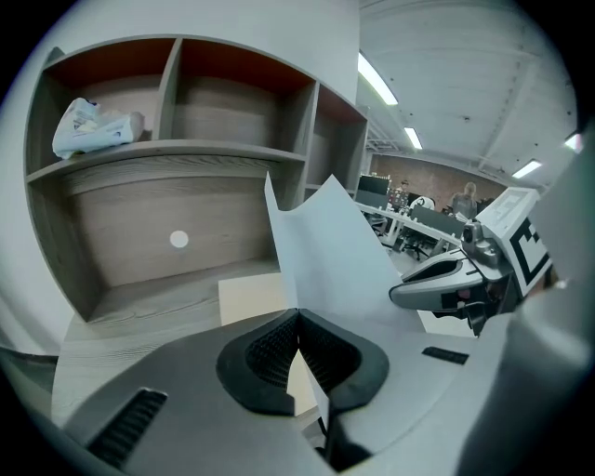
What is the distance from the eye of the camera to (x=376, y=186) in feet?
7.202

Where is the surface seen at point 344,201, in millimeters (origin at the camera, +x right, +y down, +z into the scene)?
(59, -47, 161)

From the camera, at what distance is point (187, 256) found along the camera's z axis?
356 mm

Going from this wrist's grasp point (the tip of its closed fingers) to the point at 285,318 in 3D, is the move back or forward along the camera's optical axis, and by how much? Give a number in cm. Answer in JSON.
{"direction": "back", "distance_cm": 2.0}

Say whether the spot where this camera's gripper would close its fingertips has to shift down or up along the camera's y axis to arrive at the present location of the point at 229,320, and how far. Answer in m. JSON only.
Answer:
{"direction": "down", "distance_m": 0.111}

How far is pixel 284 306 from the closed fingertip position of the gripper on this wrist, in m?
0.231

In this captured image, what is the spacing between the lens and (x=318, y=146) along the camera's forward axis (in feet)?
1.522

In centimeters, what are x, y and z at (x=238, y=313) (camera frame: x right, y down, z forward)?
(-12.3, 15.8, 27.0)

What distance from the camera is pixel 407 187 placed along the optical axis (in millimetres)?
3842

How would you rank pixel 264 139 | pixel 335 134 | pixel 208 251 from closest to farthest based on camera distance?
1. pixel 264 139
2. pixel 208 251
3. pixel 335 134

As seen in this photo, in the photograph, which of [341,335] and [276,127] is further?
[276,127]

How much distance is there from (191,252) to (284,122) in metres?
0.480

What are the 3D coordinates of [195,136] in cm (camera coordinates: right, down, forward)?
(-24.3, -25.3, 25.2)

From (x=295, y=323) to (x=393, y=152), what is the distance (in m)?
5.845

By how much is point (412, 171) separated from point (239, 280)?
223.65 inches

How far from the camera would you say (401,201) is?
204.8 centimetres

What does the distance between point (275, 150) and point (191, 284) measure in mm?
406

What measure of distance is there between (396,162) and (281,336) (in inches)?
231.19

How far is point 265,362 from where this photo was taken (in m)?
0.062

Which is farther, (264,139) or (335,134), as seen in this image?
(335,134)

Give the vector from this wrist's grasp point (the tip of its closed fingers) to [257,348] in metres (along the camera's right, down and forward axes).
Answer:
(-0.026, 0.000, -0.052)

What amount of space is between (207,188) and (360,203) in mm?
2662

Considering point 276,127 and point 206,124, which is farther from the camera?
point 276,127

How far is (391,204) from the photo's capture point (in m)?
2.069

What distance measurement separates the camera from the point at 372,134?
331.4cm

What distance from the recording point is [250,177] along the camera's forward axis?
371 millimetres

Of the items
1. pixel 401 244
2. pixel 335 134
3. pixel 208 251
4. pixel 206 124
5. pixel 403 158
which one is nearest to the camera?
pixel 206 124
